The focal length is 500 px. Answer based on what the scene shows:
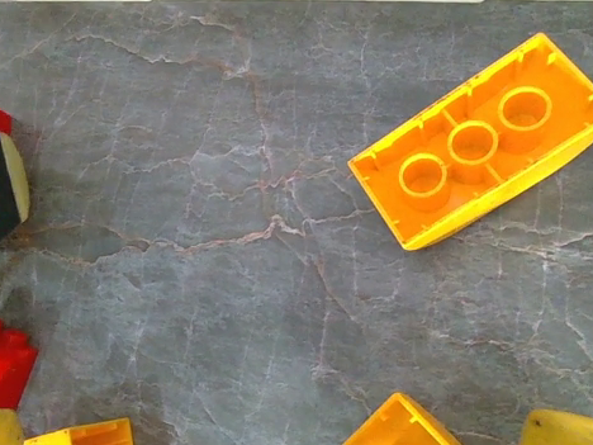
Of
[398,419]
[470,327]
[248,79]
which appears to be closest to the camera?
[398,419]

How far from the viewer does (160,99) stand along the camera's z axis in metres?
0.211

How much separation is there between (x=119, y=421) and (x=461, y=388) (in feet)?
0.389

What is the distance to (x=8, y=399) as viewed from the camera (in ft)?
0.627

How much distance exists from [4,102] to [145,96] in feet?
0.287

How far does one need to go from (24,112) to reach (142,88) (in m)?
0.069

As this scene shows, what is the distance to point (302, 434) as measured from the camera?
157mm

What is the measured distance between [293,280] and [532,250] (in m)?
0.075

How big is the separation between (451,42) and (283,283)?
0.101m

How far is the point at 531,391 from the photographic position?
14.1 centimetres

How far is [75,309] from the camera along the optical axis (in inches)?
7.82

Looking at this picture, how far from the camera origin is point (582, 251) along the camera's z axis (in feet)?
0.479

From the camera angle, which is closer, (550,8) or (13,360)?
(550,8)

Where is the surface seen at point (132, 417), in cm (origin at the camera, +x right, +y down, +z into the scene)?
(-6.1, 7.3, 17.8)

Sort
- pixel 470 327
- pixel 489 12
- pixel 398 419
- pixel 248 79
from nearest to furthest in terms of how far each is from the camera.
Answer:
pixel 398 419, pixel 470 327, pixel 489 12, pixel 248 79

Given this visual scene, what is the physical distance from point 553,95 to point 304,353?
0.106 m

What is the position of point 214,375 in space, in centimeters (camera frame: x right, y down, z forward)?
(-2.9, 5.5, 17.2)

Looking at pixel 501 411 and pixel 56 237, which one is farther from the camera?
pixel 56 237

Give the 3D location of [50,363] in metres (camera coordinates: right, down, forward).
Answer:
(-0.102, 0.058, 0.196)

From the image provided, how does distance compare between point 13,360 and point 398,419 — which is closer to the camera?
point 398,419

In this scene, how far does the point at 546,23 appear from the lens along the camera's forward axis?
0.166 metres

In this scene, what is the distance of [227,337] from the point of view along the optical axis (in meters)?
0.174

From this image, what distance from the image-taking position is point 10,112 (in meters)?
0.241
